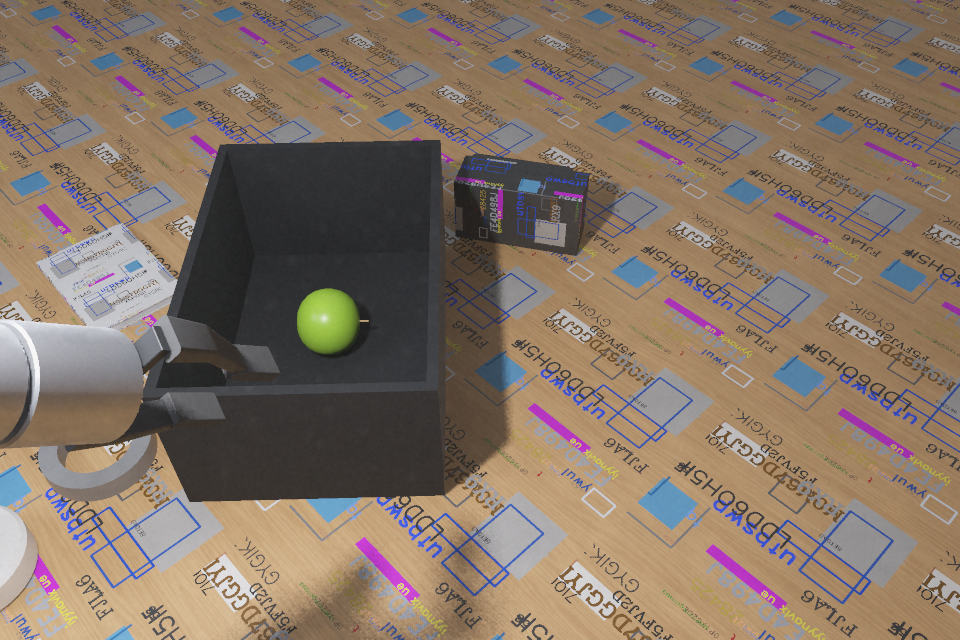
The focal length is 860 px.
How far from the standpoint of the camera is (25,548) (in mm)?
809

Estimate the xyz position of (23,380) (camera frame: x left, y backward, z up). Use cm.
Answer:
(20.5, -38.8, -2.7)

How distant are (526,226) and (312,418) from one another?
0.446 meters

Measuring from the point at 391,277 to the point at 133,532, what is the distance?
0.428 meters

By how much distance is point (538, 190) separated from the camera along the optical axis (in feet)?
3.542

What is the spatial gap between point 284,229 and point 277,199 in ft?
0.159

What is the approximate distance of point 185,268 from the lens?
87.0 cm

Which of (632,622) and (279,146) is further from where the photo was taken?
(279,146)

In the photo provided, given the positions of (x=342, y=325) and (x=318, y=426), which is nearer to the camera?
(x=318, y=426)

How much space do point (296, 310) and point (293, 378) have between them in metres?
0.109

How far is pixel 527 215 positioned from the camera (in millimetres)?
1102

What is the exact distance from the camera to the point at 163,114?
1.367 metres

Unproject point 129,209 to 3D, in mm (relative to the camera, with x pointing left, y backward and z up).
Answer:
(489, -1204, 154)

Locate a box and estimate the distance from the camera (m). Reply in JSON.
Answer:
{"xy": [520, 204], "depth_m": 1.092}

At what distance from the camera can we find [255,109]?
137.5cm

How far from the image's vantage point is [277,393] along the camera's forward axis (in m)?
0.758

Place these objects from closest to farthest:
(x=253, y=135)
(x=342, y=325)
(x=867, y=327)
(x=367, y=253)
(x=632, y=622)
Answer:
(x=632, y=622) < (x=342, y=325) < (x=867, y=327) < (x=367, y=253) < (x=253, y=135)

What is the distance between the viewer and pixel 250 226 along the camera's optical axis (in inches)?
43.14
